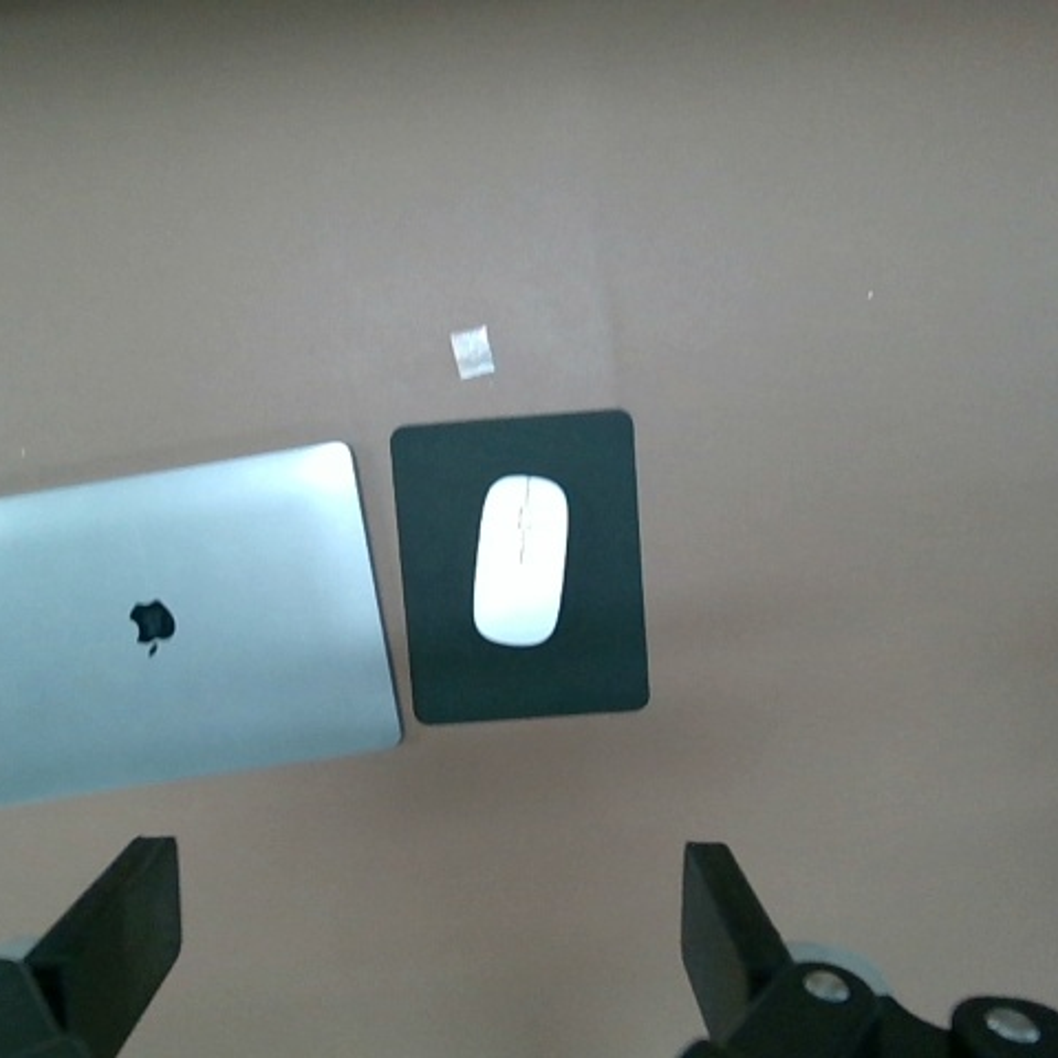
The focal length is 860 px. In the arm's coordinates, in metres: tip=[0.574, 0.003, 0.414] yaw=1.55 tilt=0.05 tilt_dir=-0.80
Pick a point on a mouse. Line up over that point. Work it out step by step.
Mouse: at (523, 558)
Where the gripper would land: (492, 556)
Gap right in the picture ≈ 0.021 m
Gap up in the picture ≈ -0.002 m
Picture right, in the arm's axes = (cos(yaw), sin(yaw)) = (cos(1.55), sin(1.55)) = (0.021, 1.000)
Picture up, in the arm's axes = (-sin(yaw), cos(yaw)) = (-1.000, 0.021)
Move = gap right × picture right + gap up × picture up = 0.021 × (0.021, 1.000) + (-0.002) × (-1.000, 0.021) = (0.002, 0.021) m
New position = tip + move = (0.574, 0.003) + (0.002, 0.021) = (0.576, 0.024) m
Length of the move = √(0.002² + 0.021²) = 0.021 m
Lined up before moving (within 0.02 m)? 0.021 ≥ 0.02, so no
